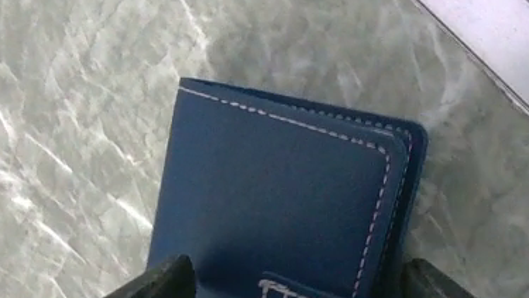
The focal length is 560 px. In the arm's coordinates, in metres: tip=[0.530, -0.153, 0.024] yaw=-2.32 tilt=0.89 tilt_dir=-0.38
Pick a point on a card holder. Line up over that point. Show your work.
Card holder: pixel (287, 192)
Going straight down, the gripper lands at: (306, 264)
Offset right in the image ≈ -0.003 m
Offset up in the image ≈ 0.019 m
Image right, in the arm's axes = (cos(yaw), sin(yaw)) = (cos(-2.32), sin(-2.32)) = (-0.681, -0.732)
Image up, in the arm's axes = (-sin(yaw), cos(yaw)) = (0.732, -0.681)
Move = offset right × image right + offset up × image up = -0.003 × (-0.681, -0.732) + 0.019 × (0.732, -0.681) = (0.016, -0.011) m
Target = tip + move = (0.530, -0.153) + (0.016, -0.011) = (0.546, -0.164) m
Length of the move = √(0.016² + (-0.011)²) = 0.019 m
Lined up before moving (within 0.02 m)? 0.019 < 0.02, so yes
